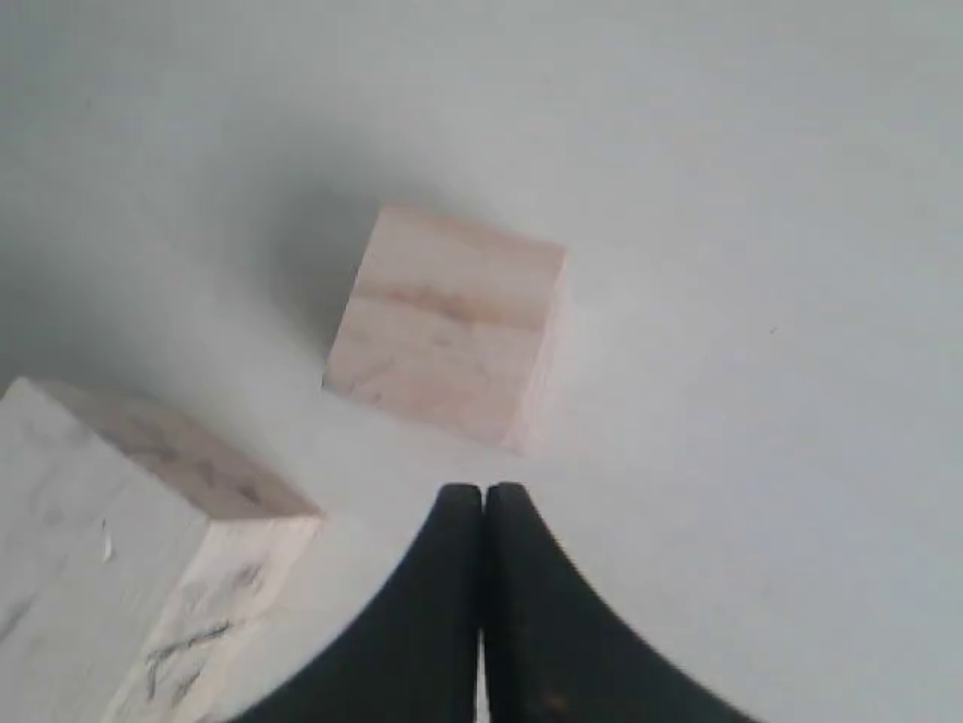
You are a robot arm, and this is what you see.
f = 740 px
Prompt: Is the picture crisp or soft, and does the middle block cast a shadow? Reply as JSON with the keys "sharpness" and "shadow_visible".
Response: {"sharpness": "soft", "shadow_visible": true}

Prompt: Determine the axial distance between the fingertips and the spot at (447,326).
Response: 9.9 centimeters

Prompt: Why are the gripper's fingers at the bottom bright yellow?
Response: They aren't yellow; the gripper's fingers at the bottom are dark, close to black.

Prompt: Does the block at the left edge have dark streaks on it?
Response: Yes, the block at the left edge has several dark streaks on it.

